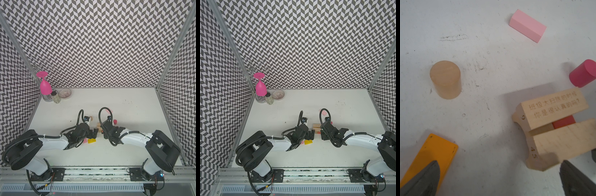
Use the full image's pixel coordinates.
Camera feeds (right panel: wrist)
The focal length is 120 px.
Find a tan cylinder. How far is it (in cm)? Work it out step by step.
Pixel: (445, 78)
Endpoints: (434, 85), (460, 73)
Apparent span = √((460 - 434)² + (85 - 73)²) = 29 px
Actual span ≈ 2.8 cm
Distance from the camera = focal length · actual span / apparent span = 120 · 2.8 / 29 = 11.6 cm
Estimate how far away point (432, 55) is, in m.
0.16
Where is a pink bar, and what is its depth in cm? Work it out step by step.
Pixel: (527, 26)
Endpoints: (512, 16), (542, 35)
Apparent span = √((542 - 512)² + (35 - 16)²) = 36 px
Actual span ≈ 6.1 cm
Distance from the camera = focal length · actual span / apparent span = 120 · 6.1 / 36 = 20.3 cm
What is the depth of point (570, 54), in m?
0.23
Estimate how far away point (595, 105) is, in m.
0.19
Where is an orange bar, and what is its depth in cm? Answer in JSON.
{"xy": [437, 153], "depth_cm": 10.7}
